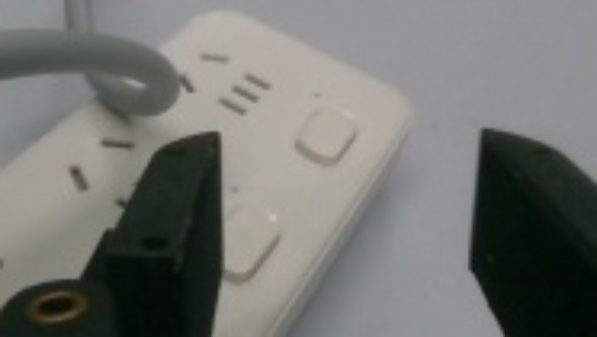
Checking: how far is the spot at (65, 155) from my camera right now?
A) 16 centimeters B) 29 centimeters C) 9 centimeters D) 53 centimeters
A
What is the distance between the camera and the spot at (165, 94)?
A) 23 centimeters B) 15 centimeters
B
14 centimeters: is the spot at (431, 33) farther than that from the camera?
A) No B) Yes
B
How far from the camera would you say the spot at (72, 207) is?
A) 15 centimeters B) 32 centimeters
A
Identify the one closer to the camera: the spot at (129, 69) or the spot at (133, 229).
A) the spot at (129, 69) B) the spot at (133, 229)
B
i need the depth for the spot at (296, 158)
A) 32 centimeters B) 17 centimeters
B
